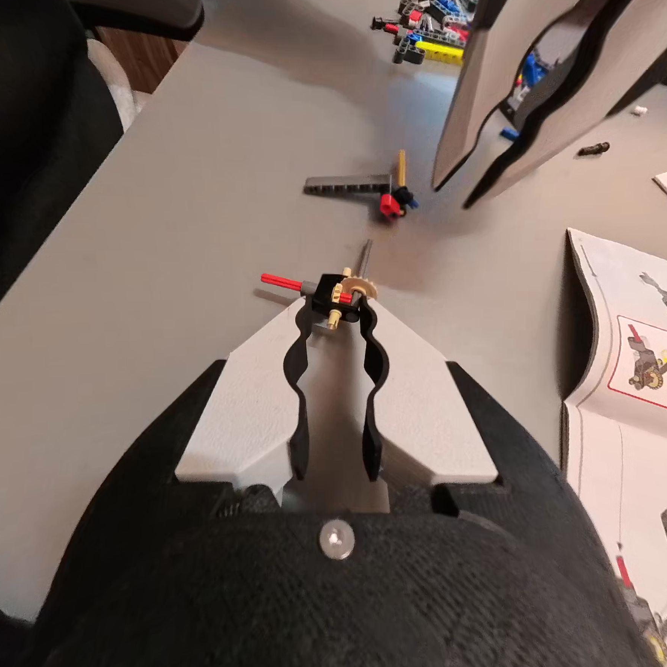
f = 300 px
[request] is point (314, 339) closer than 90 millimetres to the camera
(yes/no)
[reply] No
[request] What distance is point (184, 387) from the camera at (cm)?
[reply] 14.8 centimetres
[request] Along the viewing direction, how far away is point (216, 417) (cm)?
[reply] 7.6 centimetres
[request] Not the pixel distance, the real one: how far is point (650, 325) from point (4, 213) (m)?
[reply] 0.358 metres
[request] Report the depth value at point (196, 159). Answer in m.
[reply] 0.196 metres
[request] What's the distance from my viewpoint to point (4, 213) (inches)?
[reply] 6.5 inches
